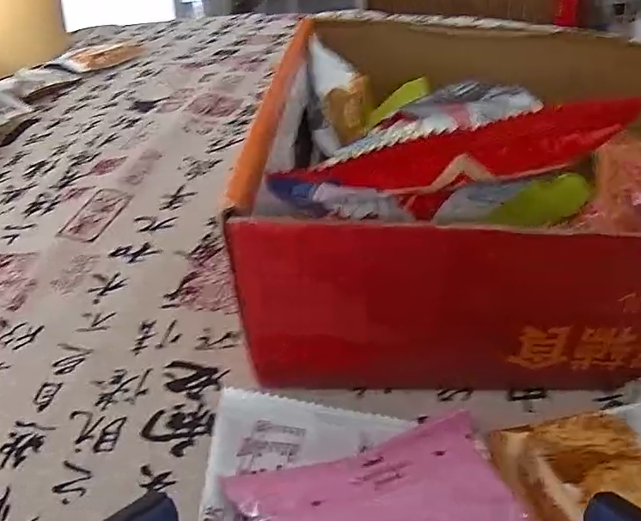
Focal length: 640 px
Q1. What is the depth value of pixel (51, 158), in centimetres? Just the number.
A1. 38

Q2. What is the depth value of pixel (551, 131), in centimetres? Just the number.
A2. 16

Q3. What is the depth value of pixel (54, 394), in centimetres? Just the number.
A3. 22

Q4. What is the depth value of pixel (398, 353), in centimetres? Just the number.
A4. 20

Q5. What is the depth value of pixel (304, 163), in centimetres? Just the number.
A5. 28

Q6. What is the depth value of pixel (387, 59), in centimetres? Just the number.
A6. 36

